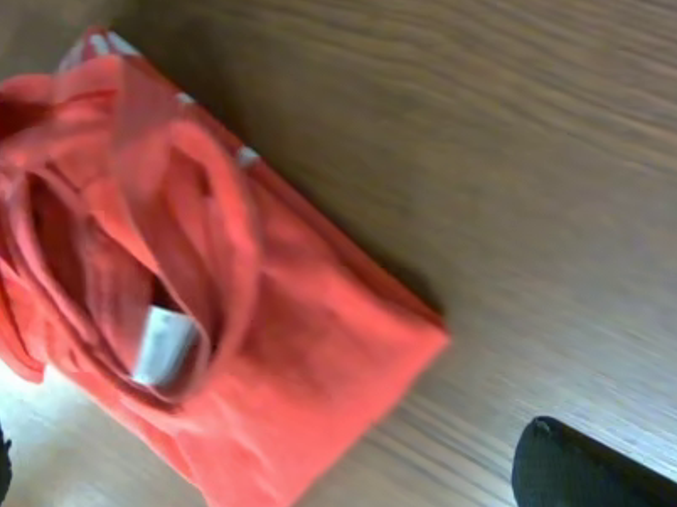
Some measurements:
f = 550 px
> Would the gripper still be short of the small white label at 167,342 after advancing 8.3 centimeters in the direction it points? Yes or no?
Yes.
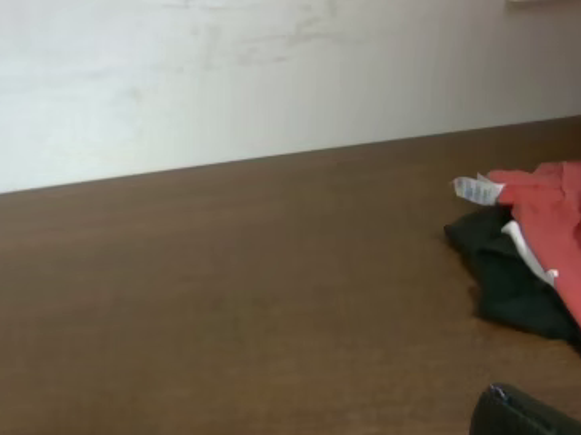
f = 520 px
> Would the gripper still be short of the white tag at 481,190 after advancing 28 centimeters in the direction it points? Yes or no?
Yes.
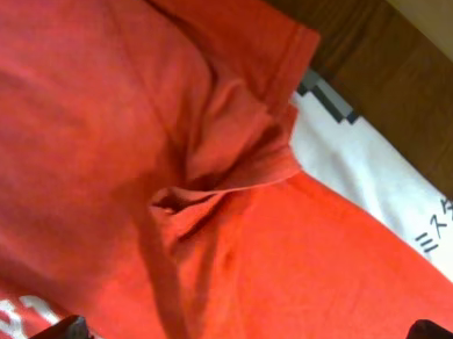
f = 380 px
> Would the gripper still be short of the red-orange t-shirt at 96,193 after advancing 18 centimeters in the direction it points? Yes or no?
No.
